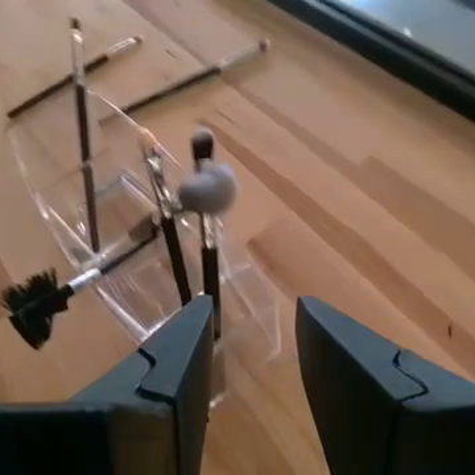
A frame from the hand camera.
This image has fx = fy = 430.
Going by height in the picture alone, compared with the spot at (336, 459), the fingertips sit higher.
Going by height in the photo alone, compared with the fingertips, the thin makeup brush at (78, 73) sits higher.
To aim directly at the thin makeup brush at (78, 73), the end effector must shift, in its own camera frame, up.
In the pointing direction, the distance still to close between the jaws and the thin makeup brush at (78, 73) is 12.9 inches.
